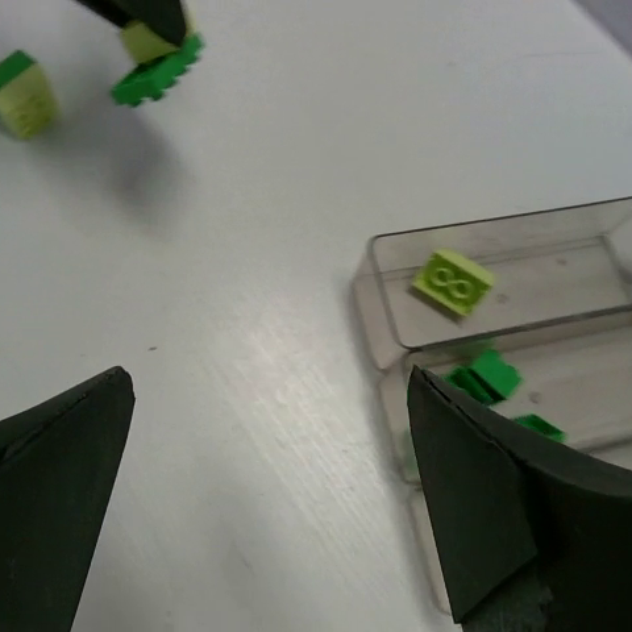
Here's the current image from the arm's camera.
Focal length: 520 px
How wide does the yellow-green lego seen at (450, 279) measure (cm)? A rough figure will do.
About 4 centimeters
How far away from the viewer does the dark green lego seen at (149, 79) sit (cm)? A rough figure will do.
About 28 centimeters
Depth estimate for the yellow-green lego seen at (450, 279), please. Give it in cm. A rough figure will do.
About 37 centimeters
